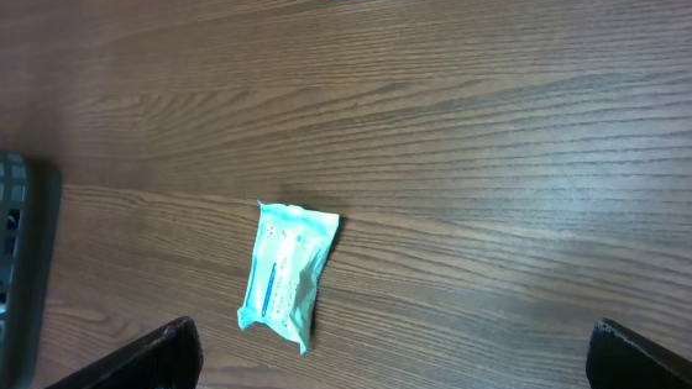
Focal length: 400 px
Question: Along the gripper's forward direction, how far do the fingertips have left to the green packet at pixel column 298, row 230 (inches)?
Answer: It's 9.8 in.

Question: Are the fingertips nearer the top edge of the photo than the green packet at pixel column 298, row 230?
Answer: No.

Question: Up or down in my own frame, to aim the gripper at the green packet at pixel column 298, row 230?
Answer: The gripper should go down.

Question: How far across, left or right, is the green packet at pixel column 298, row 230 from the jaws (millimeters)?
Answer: Around 87 mm to the left.

